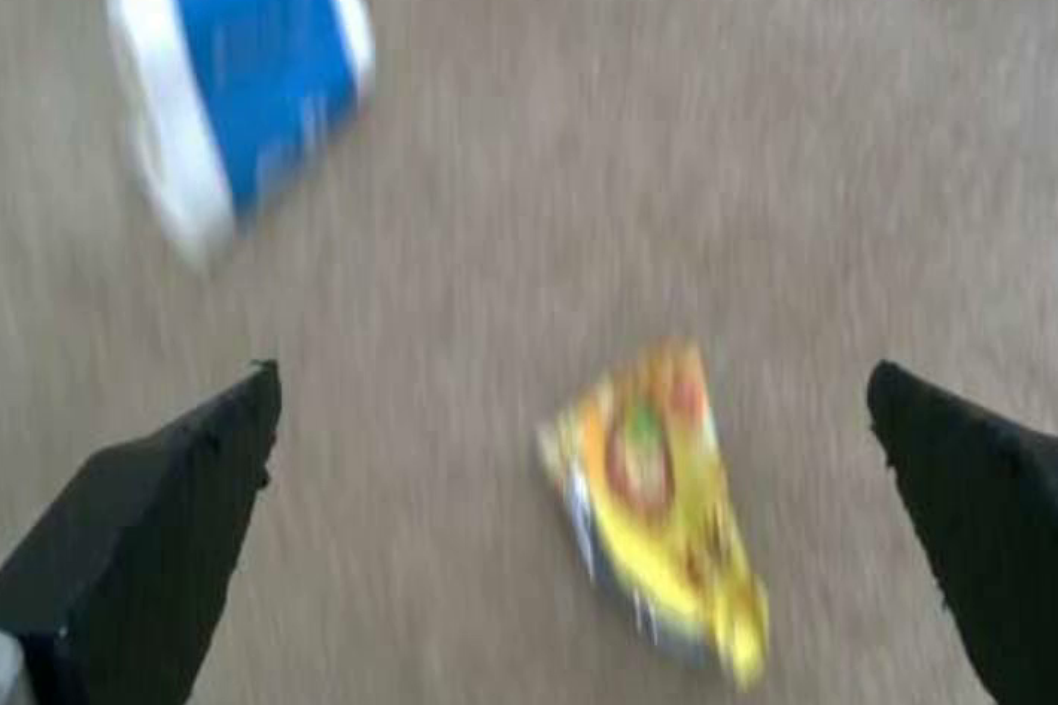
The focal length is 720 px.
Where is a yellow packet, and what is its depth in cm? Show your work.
Location: (631, 456)
Opposite edges: (582, 550), (731, 509)
Size in the image = sqrt((731 - 582)**2 + (550 - 509)**2) = 155 px
Real size ~ 6.1 cm
Distance = focal length * real size / size in the image = 720 * 6.1 / 155 = 28.3 cm
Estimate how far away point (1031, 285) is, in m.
0.355
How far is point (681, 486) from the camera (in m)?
0.289
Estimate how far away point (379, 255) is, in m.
0.357
